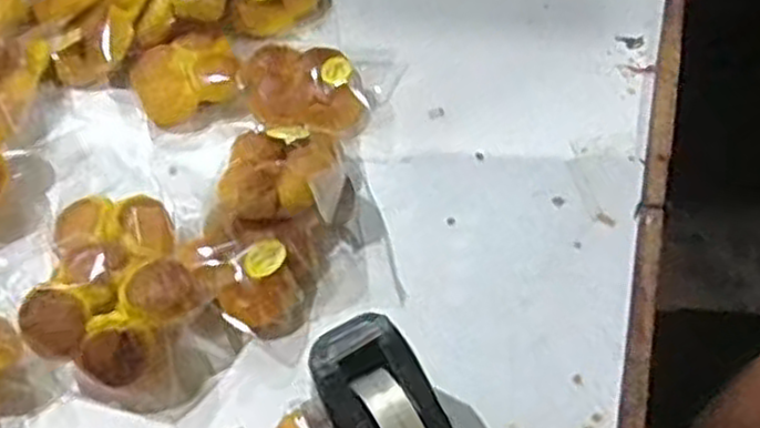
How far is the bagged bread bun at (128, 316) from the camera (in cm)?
69.6
